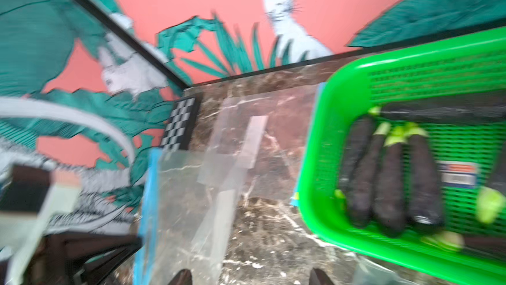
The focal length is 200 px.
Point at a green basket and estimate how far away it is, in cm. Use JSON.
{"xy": [478, 61], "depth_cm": 24.0}
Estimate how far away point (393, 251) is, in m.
0.213
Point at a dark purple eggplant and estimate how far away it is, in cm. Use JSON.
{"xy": [426, 211], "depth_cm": 24.8}
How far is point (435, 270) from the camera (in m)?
0.189
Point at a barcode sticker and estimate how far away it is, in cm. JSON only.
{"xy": [459, 173], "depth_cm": 26.9}
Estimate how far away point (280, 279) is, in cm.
36.1
